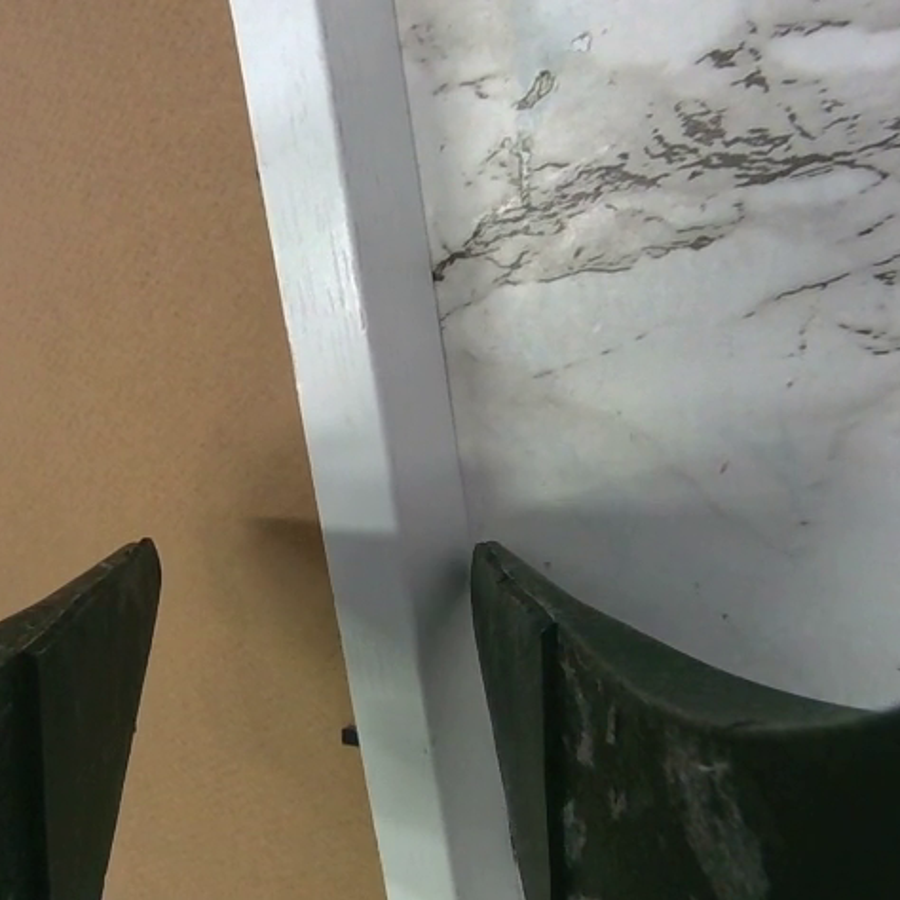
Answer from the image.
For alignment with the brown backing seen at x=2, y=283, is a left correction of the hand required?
Yes

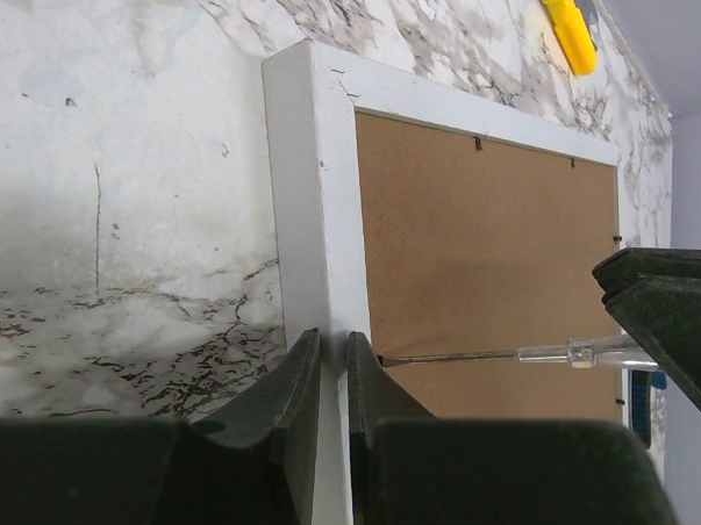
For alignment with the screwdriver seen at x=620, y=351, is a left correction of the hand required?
No

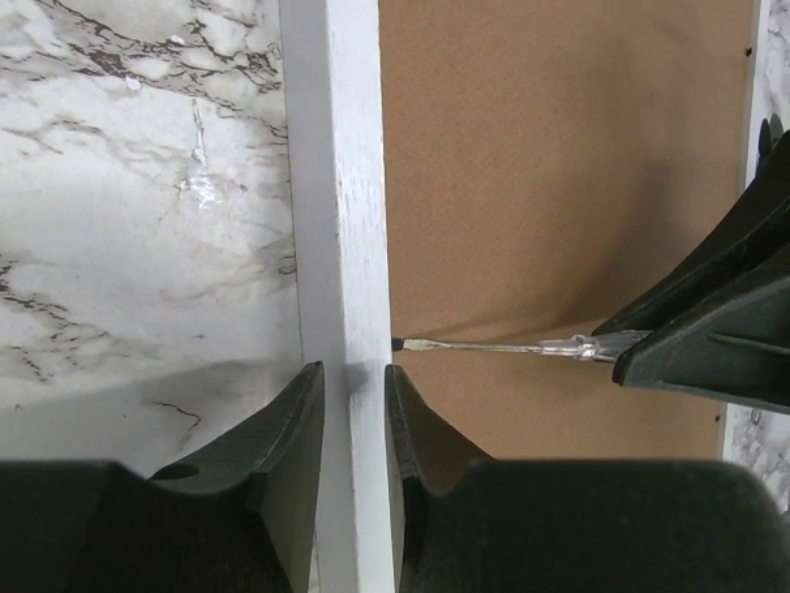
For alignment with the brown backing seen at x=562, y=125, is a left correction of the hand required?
No

